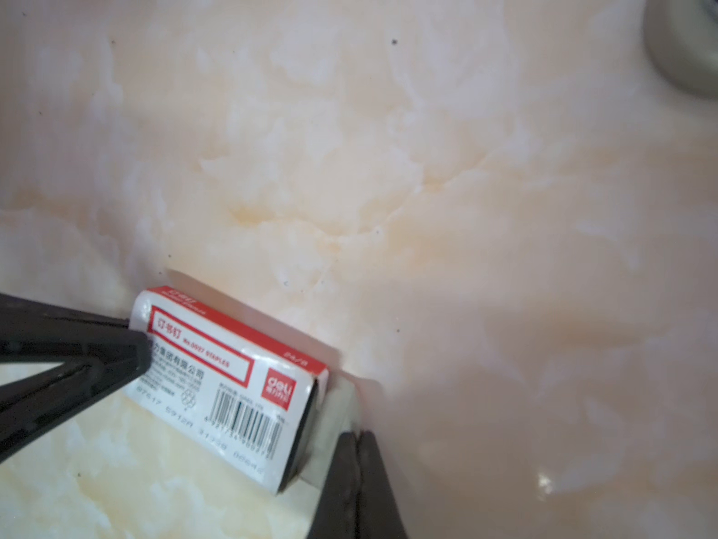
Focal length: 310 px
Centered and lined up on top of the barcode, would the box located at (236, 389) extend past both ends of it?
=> Yes
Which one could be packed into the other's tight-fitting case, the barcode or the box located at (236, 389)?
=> The barcode
